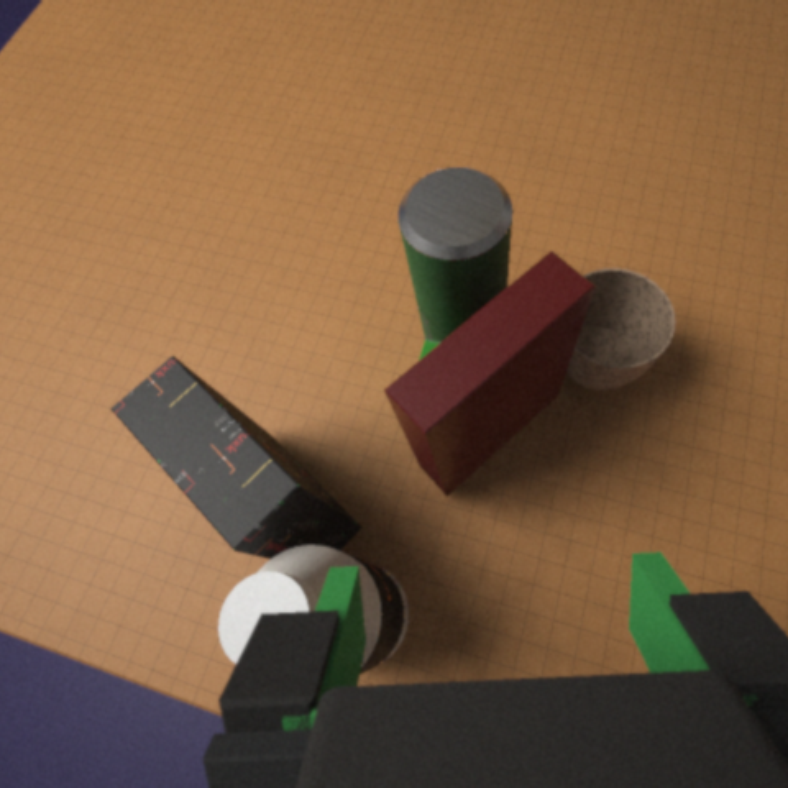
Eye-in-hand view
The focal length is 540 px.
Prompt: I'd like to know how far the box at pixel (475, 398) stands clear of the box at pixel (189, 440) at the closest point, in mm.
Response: 50 millimetres.

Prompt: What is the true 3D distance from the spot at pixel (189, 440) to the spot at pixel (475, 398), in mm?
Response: 121 millimetres.

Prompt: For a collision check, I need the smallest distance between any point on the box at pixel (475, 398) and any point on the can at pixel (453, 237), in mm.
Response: 19 millimetres.

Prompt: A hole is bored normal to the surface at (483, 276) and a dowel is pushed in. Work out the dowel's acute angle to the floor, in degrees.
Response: 0 degrees.

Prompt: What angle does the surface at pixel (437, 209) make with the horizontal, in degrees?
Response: 0 degrees.

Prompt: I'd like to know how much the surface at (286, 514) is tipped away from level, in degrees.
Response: 90 degrees.

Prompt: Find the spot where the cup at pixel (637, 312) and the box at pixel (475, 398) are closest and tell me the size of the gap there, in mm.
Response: 4 millimetres.

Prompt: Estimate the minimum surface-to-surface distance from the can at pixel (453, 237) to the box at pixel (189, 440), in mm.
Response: 108 millimetres.

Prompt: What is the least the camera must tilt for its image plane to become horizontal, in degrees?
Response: 24 degrees.

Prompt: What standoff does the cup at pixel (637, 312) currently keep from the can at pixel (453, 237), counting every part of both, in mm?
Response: 30 millimetres.

